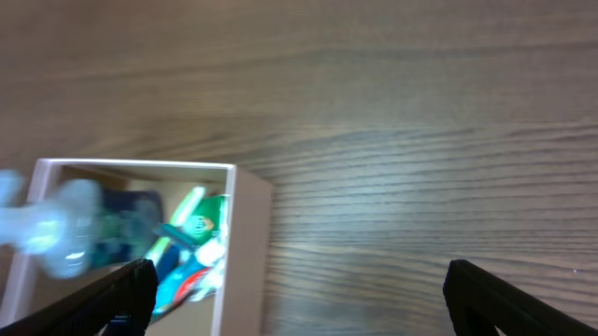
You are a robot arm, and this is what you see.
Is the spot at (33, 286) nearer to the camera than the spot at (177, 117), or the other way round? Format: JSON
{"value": "spot at (33, 286)"}
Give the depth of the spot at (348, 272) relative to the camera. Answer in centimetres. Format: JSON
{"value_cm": 29.1}
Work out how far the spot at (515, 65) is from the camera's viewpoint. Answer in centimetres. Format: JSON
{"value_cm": 29.5}
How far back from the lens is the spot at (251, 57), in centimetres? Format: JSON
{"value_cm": 36.5}
